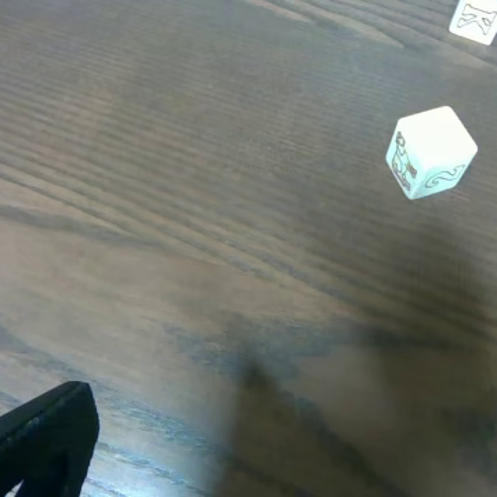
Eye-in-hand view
The camera is separated from the white block at pixel column 434, row 147 by 21 cm.
In the gripper's frame, the white block at pixel column 434, row 147 sits relative to its pointing line, up or down, at 2 cm up.
The white block at pixel column 434, row 147 lies to the gripper's right.
